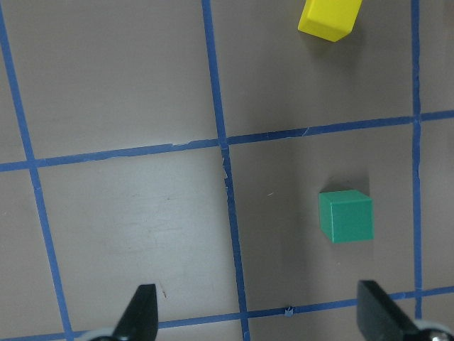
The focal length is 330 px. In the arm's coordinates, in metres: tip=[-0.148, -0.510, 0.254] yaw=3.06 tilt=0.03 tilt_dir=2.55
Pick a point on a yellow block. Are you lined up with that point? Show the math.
Yellow block: pixel (327, 19)
Going straight down, the gripper lands at: (235, 190)
Gap right in the image ≈ 0.096 m
Gap up in the image ≈ 0.189 m
Image right, in the arm's axes = (cos(yaw), sin(yaw)) = (cos(3.06), sin(3.06)) = (-0.997, 0.082)
Image up, in the arm's axes = (-sin(yaw), cos(yaw)) = (-0.082, -0.997)
Move = gap right × image right + gap up × image up = 0.096 × (-0.997, 0.082) + 0.189 × (-0.082, -0.997) = (-0.111, -0.181) m
Goal = tip + move = (-0.148, -0.510) + (-0.111, -0.181) = (-0.259, -0.691) m
Distance to move = √((-0.111)² + (-0.181)²) = 0.212 m
Lined up (within 0.02 m)? 0.212 ≥ 0.02, so no
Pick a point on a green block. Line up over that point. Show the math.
Green block: pixel (345, 209)
Going straight down, the gripper lands at: (235, 190)
Gap right in the image ≈ 0.124 m
Gap up in the image ≈ -0.015 m
Image right, in the arm's axes = (cos(yaw), sin(yaw)) = (cos(3.06), sin(3.06)) = (-0.997, 0.082)
Image up, in the arm's axes = (-sin(yaw), cos(yaw)) = (-0.082, -0.997)
Move = gap right × image right + gap up × image up = 0.124 × (-0.997, 0.082) + (-0.015) × (-0.082, -0.997) = (-0.122, 0.025) m
Goal = tip + move = (-0.148, -0.510) + (-0.122, 0.025) = (-0.270, -0.485) m
Distance to move = √((-0.122)² + 0.025²) = 0.125 m
Lined up to begin with (within 0.02 m)? 0.125 ≥ 0.02, so no
